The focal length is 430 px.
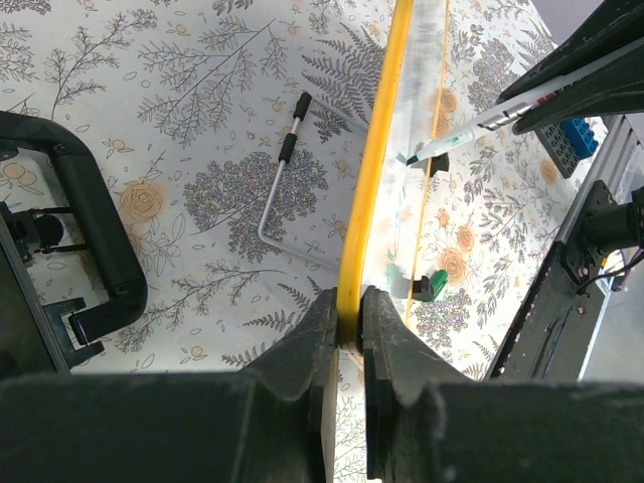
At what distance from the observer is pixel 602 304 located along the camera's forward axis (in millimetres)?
591

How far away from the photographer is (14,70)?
0.304 metres

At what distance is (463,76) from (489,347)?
34.0cm

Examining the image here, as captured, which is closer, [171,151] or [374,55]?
[171,151]

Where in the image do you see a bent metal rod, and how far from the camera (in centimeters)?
[280,171], 37.9 centimeters

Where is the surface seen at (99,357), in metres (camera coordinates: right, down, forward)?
(-0.143, 0.075, 0.290)

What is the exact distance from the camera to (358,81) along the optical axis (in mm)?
451

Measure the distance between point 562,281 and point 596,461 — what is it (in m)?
0.609

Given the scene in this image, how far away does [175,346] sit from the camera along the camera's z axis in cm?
31.3

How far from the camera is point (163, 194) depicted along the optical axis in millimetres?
331

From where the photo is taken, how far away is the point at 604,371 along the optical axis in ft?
1.835

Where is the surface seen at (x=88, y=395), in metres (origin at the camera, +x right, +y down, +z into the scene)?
(-0.018, 0.012, 0.035)

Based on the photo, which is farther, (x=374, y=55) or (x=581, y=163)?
(x=581, y=163)

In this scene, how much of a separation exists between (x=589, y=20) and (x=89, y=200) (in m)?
0.292

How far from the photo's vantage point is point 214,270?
337 mm

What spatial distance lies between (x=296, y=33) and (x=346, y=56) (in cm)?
5.7

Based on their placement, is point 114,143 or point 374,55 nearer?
point 114,143

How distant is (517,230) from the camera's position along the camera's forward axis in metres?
0.532
